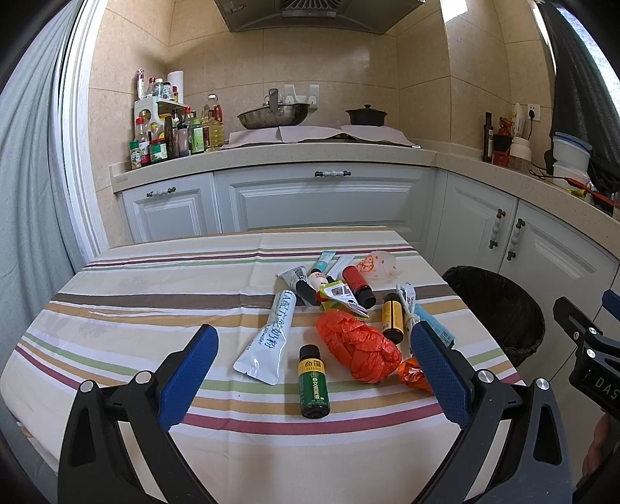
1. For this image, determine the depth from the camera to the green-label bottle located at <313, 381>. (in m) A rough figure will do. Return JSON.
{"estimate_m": 0.18}
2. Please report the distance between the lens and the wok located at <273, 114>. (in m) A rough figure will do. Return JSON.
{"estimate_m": 0.78}
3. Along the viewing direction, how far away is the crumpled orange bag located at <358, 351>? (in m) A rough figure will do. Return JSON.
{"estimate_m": 0.19}
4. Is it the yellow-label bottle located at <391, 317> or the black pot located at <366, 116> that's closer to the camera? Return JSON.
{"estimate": "yellow-label bottle"}
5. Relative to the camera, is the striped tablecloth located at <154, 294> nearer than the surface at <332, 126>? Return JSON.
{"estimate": true}
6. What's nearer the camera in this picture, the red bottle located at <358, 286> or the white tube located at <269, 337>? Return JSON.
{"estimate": "white tube"}
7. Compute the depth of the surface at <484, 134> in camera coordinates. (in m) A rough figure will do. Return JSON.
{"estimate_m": 0.74}
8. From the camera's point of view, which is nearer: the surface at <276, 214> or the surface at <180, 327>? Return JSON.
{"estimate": "surface at <180, 327>"}
